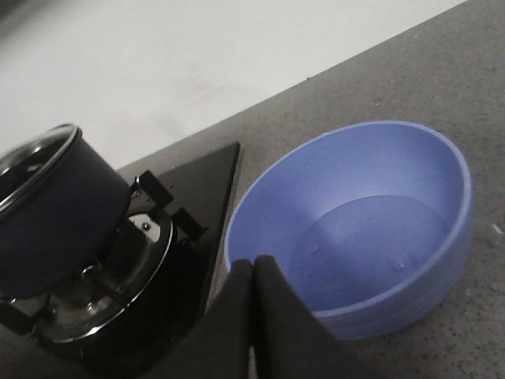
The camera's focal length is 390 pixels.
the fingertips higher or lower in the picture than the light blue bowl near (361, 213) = lower
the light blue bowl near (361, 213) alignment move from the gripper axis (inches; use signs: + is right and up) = [3.1, -2.0]
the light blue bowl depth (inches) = 11.2
